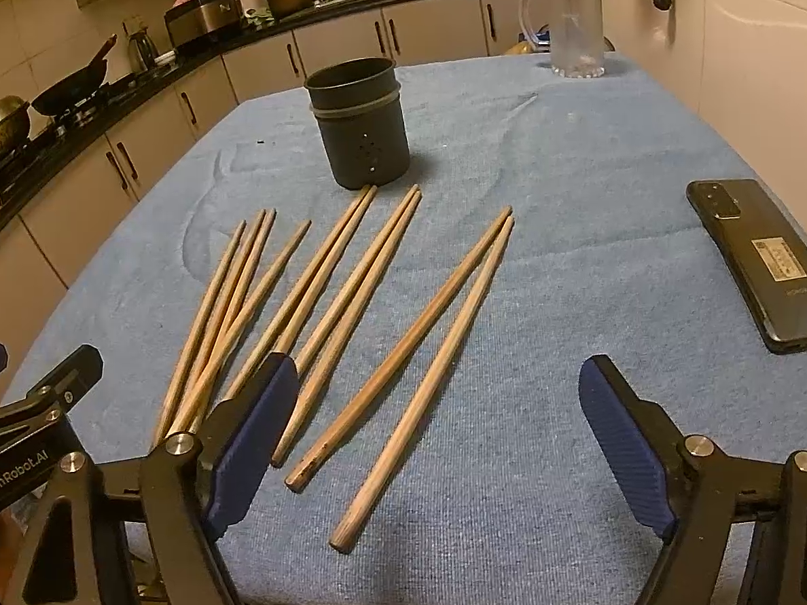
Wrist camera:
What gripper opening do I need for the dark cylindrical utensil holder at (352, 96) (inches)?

~3 inches

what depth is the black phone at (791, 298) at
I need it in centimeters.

~18 centimeters

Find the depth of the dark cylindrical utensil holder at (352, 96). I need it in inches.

~12 inches

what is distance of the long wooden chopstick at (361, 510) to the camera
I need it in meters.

~0.15 meters

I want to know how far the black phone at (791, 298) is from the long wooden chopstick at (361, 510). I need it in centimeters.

~26 centimeters

